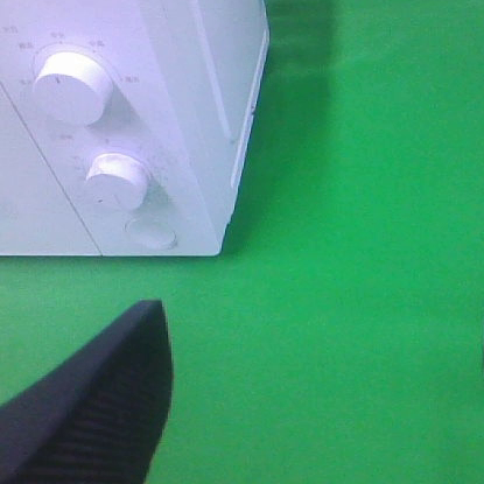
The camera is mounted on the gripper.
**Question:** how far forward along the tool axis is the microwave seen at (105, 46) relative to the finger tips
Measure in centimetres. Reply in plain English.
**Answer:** The along-axis distance from the fingertips to the microwave seen at (105, 46) works out to 20.9 centimetres.

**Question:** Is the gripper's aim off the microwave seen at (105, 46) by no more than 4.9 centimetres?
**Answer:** no

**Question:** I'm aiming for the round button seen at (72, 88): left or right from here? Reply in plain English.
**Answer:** Relative to my fingers, the round button seen at (72, 88) is on my left.

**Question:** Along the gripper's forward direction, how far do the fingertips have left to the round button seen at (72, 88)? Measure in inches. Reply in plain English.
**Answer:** The approach-axis offset between the TCP and the round button seen at (72, 88) is 7.9 inches.

